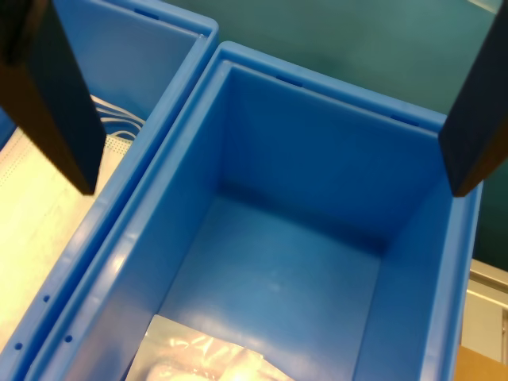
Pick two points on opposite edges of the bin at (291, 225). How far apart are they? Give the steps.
True size ≈ 16.1 cm
Edge pixels: (124, 210), (469, 262)
Size in pixels = sqrt((469 - 124)^2 + (262 - 210)^2) = 349 px
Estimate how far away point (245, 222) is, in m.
0.373
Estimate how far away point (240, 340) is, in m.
0.322
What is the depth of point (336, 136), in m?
0.297
